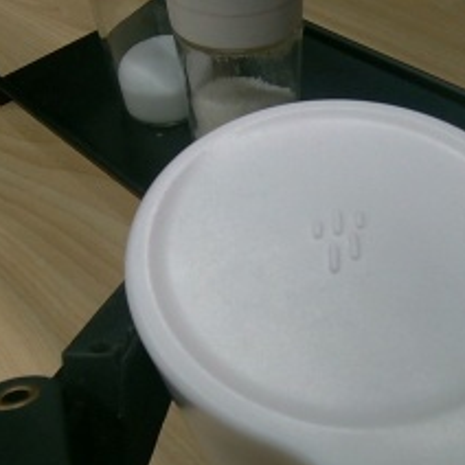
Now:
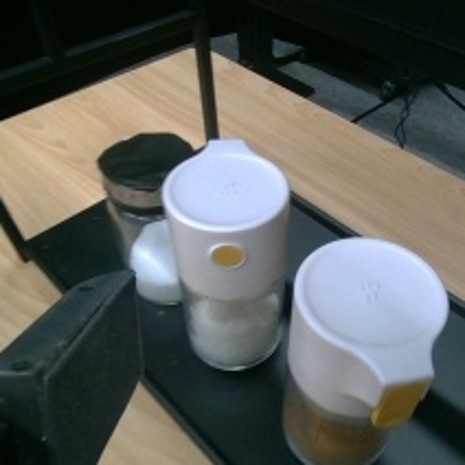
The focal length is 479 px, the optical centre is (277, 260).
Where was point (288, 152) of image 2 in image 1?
out of view
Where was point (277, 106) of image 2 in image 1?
out of view
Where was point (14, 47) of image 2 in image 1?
out of view
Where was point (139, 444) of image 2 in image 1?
hidden
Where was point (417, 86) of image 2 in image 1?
out of view
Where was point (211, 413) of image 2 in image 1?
hidden
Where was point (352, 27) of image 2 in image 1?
out of view
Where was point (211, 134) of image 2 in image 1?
out of view
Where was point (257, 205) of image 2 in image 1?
out of view
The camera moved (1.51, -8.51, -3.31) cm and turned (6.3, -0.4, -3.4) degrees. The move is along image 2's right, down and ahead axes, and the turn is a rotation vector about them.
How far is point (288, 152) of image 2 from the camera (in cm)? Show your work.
Match in image 1: out of view, so can't triangulate
Depth ≈ 48.4 cm
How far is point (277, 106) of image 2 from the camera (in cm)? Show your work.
Match in image 1: out of view, so can't triangulate
Depth ≈ 54.3 cm
